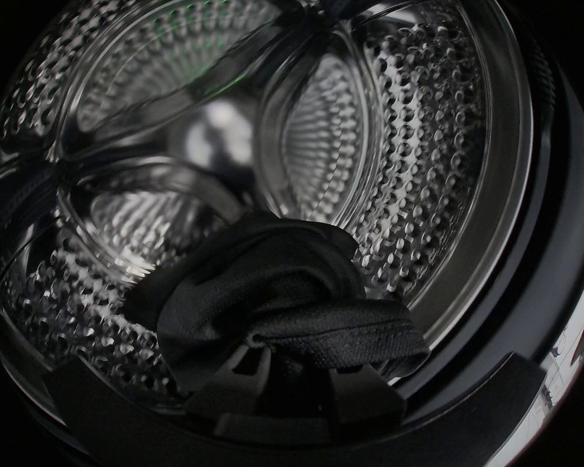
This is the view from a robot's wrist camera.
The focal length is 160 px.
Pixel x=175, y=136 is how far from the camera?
around 12.2 cm
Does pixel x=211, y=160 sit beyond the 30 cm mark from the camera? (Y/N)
N
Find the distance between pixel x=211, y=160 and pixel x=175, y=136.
around 4.7 cm
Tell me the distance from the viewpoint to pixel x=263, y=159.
around 16.9 cm
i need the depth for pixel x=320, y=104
around 17.2 cm
